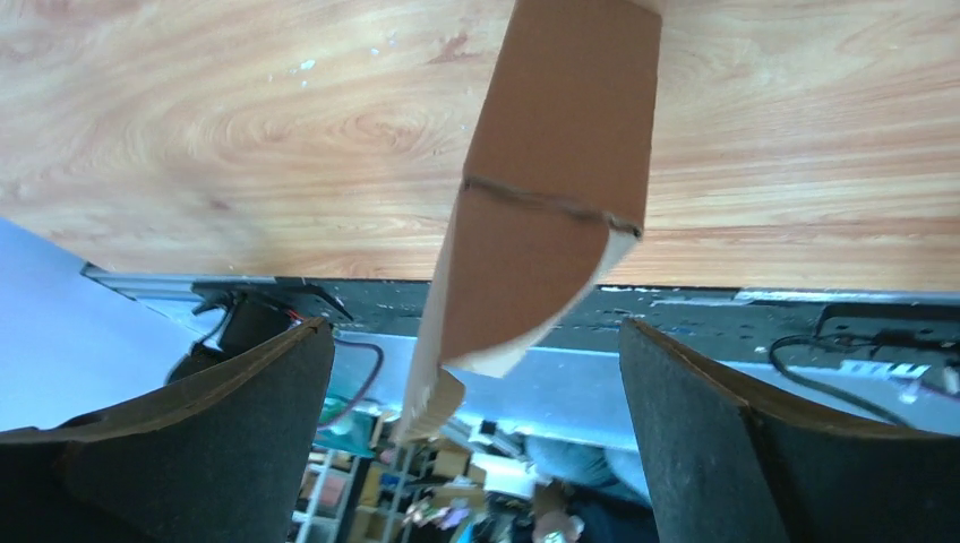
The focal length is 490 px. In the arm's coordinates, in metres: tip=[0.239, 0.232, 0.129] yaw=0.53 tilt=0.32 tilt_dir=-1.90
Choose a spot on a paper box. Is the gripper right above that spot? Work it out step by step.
Paper box: at (545, 229)
Where the gripper would land: (528, 71)
Offset right in the picture ≈ 0.021 m
Offset up in the picture ≈ 0.033 m (measured in the arm's xy plane; from this camera angle, the point appears below the landing spot)
Picture right, in the arm's axes = (cos(yaw), sin(yaw)) = (cos(0.53), sin(0.53)) = (0.863, 0.506)
Picture up, in the arm's axes = (-sin(yaw), cos(yaw)) = (-0.506, 0.863)
Move = offset right × picture right + offset up × picture up = 0.021 × (0.863, 0.506) + 0.033 × (-0.506, 0.863) = (0.001, 0.039) m
Target = tip + move = (0.239, 0.232) + (0.001, 0.039) = (0.240, 0.271) m
Length of the move = √(0.001² + 0.039²) = 0.039 m
Lined up (within 0.02 m)? 0.039 ≥ 0.02, so no
